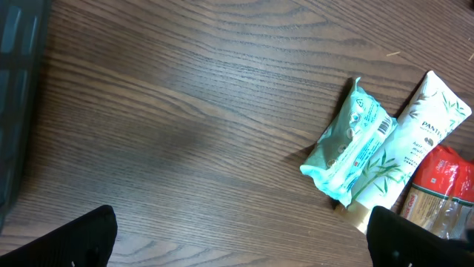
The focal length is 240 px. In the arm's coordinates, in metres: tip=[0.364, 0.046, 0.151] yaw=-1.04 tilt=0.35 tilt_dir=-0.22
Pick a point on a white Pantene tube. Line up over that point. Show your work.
White Pantene tube: pixel (435, 112)
Spot straight below the gripper: (199, 135)
Offset right in the image: about 0.280 m
Offset up in the image: about 0.022 m
Image right, in the arm's axes = (cos(yaw), sin(yaw)) = (cos(-1.04), sin(-1.04)) = (0.506, -0.862)
Image up, in the arm's axes = (-sin(yaw), cos(yaw)) = (0.862, 0.506)
Move = offset right * image right + offset up * image up = 0.280 * (0.506, -0.862) + 0.022 * (0.862, 0.506) = (0.161, -0.230) m
Goal = tip + move = (0.364, 0.046) + (0.161, -0.230) = (0.525, -0.184) m
Distance to move = sqrt(0.161^2 + (-0.230)^2) = 0.281 m
Lined up before the move (within 0.02 m)? 0.281 >= 0.02, so no
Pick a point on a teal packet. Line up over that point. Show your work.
Teal packet: pixel (354, 136)
Spot straight below the gripper: (199, 135)
Offset right in the image: about 0.157 m
Offset up in the image: about 0.001 m
Image right, in the arm's axes = (cos(yaw), sin(yaw)) = (cos(-1.04), sin(-1.04)) = (0.506, -0.862)
Image up, in the arm's axes = (-sin(yaw), cos(yaw)) = (0.862, 0.506)
Move = offset right * image right + offset up * image up = 0.157 * (0.506, -0.862) + 0.001 * (0.862, 0.506) = (0.080, -0.135) m
Goal = tip + move = (0.364, 0.046) + (0.080, -0.135) = (0.444, -0.089) m
Distance to move = sqrt(0.080^2 + (-0.135)^2) = 0.157 m
Lined up before the move (within 0.02 m)? 0.157 >= 0.02, so no
